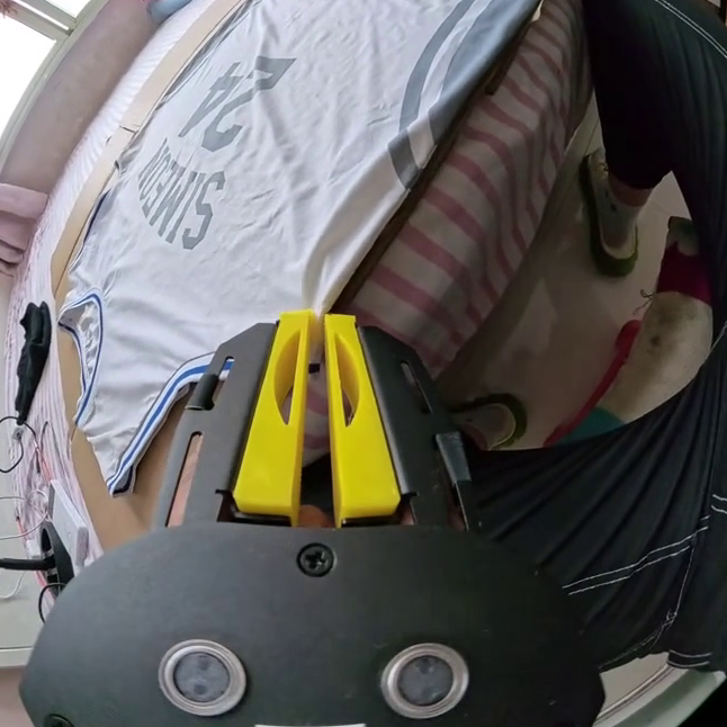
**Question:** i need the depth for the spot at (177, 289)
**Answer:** approx. 34.7 cm

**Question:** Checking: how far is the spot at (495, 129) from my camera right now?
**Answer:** approx. 26.3 cm

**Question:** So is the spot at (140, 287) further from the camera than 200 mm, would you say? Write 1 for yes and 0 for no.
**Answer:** 1

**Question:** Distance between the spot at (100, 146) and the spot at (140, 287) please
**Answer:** approx. 128.5 cm

